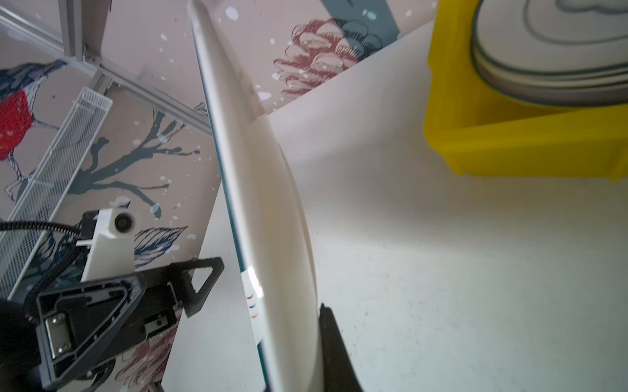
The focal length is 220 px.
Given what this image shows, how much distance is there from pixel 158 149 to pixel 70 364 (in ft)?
2.095

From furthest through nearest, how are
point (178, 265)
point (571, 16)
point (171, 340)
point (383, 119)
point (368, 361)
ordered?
point (171, 340) > point (383, 119) > point (178, 265) > point (368, 361) > point (571, 16)

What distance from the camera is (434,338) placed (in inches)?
8.46

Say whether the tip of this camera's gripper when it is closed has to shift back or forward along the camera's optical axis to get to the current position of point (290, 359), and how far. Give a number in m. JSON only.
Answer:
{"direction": "back", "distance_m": 0.034}

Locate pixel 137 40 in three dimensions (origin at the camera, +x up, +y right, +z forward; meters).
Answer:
(0.329, -0.406, 0.509)

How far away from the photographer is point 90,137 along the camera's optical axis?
1.695ft

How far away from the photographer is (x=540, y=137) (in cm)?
13.4

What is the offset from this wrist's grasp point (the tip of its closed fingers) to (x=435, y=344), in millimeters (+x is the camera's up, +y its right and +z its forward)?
(-87, 119, 119)

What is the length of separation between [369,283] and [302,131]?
1.087ft

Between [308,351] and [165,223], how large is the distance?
0.752 meters

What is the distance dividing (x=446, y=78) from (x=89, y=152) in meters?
0.783

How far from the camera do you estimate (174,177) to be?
69.6 centimetres

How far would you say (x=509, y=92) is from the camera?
0.583 ft

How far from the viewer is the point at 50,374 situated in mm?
153

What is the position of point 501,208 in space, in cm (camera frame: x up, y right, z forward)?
(-1.5, 18.0, 21.1)

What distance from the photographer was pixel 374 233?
0.963 ft

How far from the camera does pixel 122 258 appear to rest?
24.4cm

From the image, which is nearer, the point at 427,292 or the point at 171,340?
the point at 427,292

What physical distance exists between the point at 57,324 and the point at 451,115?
1.148ft

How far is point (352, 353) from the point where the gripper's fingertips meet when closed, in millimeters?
219

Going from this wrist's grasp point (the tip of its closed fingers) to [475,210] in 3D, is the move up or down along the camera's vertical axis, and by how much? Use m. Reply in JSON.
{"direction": "up", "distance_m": 0.033}

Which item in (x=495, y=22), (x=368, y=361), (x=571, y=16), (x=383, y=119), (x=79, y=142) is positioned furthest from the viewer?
(x=79, y=142)

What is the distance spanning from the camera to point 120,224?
0.248 metres

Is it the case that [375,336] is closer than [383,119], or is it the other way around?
[375,336]

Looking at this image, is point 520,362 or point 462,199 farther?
point 462,199

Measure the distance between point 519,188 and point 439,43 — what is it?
147mm

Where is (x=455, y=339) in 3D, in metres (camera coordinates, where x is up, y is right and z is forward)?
(-0.128, 0.132, 0.204)
